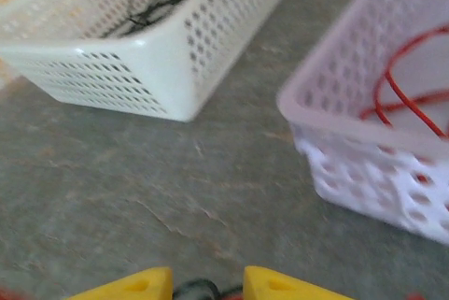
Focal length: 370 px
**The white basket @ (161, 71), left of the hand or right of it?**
left

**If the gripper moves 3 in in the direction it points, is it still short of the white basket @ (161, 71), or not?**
yes

